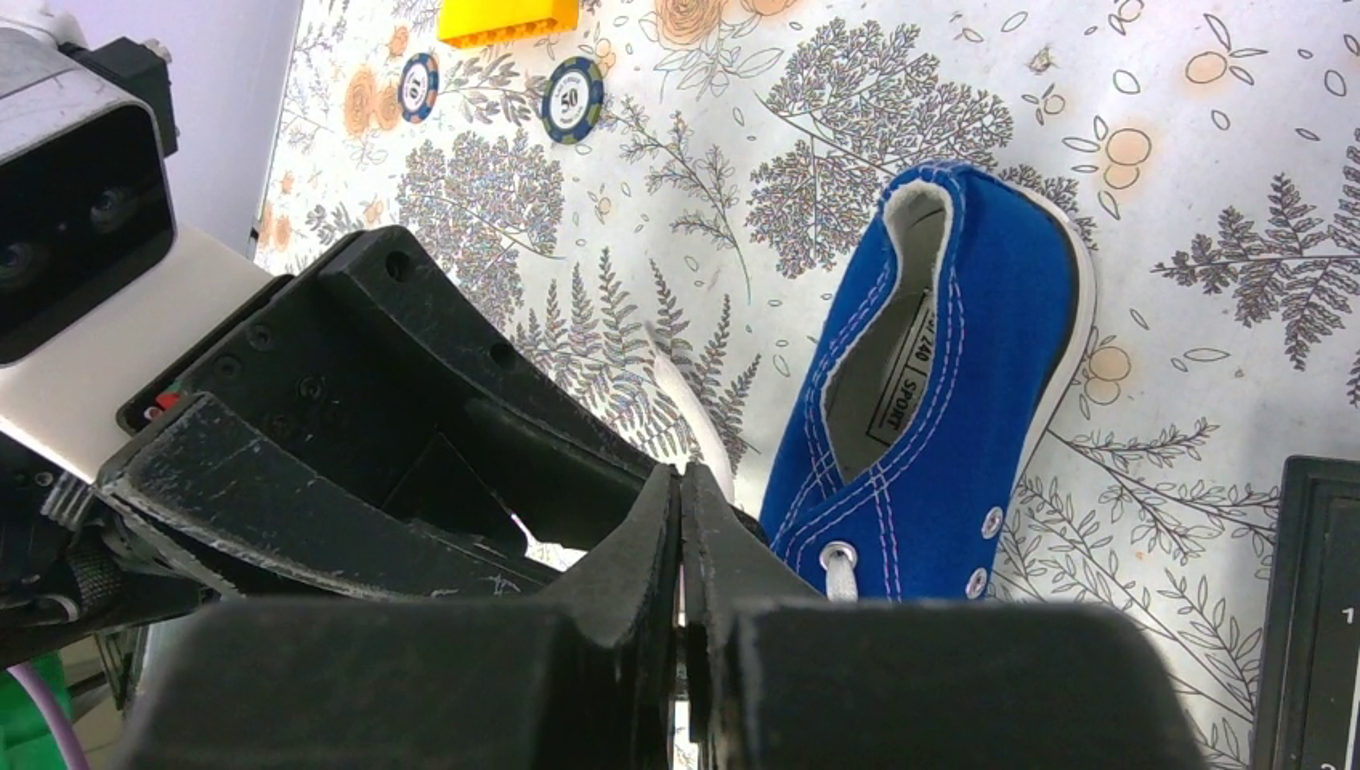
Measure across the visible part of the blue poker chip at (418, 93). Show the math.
True size ≈ 4.2 cm
Edges: (418, 53), (418, 122)
Apparent size = 122 - 53 = 69 px
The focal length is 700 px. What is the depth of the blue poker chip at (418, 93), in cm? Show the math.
Depth = focal length · true size / apparent size = 700 · 4.2 / 69 = 42.6 cm
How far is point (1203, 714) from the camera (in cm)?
18.1
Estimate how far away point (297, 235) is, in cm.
51.6
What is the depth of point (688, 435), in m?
0.29
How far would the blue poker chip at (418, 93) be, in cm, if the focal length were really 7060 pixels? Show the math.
Depth = focal length · true size / apparent size = 7060 · 4.2 / 69 = 429.7 cm
